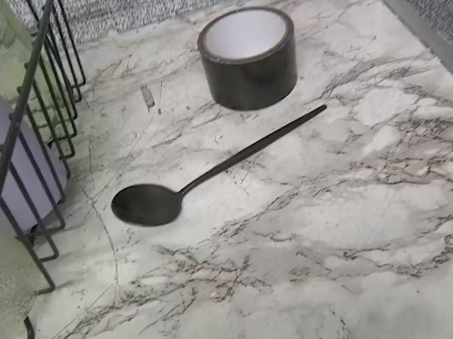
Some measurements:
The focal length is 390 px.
the black tape roll located at (247, 41) width (real): 3.4 inches
the handle located at (251, 149) or the black tape roll located at (247, 41) in front: the handle
